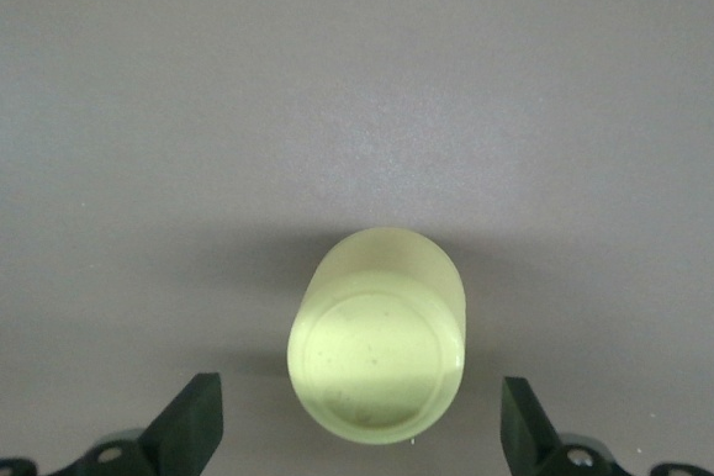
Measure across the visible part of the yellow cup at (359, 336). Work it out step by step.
Real size ≈ 5.5 cm
Edge pixels: (290, 336), (464, 336)
Size in the image = 464 − 290 = 174 px
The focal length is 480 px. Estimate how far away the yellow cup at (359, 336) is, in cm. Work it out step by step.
Distance = focal length × real size / size in the image = 480 × 5.5 / 174 = 15.2 cm
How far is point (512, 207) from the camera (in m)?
0.228
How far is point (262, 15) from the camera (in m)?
0.228
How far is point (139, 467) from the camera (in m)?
0.103
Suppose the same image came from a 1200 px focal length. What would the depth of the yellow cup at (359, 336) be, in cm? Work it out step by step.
Distance = focal length × real size / size in the image = 1200 × 5.5 / 174 = 37.9 cm
